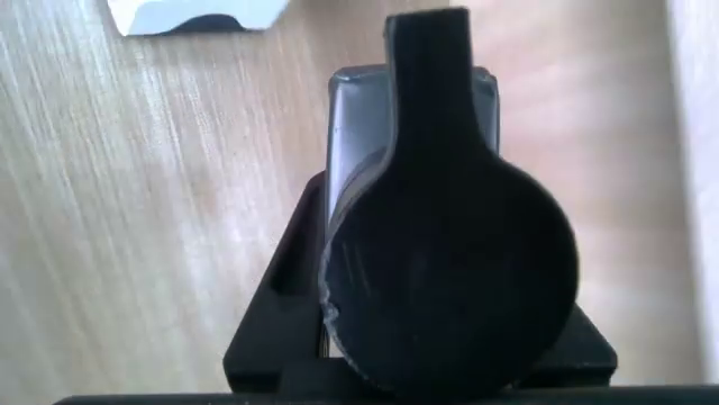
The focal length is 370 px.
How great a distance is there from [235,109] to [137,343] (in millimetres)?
180

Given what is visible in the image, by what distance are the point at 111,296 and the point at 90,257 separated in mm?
29

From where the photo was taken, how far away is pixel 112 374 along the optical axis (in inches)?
9.13

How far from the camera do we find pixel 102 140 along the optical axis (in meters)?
0.232

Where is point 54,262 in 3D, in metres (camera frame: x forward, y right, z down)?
(0.216, -0.184, 0.039)

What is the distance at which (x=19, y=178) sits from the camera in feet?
0.681

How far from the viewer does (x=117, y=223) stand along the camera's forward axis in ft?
0.773

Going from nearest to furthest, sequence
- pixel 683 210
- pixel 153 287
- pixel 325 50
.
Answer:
1. pixel 683 210
2. pixel 153 287
3. pixel 325 50

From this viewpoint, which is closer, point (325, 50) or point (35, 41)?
point (35, 41)

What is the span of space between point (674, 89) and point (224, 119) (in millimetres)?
276

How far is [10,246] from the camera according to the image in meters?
0.205

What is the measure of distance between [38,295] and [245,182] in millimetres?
143

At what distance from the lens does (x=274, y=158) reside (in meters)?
0.302

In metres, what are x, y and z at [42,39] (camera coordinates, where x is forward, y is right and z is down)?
(0.215, -0.190, -0.095)

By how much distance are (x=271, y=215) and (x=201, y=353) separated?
11.5cm

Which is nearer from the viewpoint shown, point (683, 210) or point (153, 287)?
point (683, 210)

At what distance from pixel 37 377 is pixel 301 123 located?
0.246 m

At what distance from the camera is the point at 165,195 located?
25.3 cm

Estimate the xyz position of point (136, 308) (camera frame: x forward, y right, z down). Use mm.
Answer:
(240, -149, 74)

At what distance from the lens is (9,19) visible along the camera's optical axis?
207 mm

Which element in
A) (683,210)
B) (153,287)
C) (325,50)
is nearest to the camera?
(683,210)

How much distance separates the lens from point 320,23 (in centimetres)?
33.3
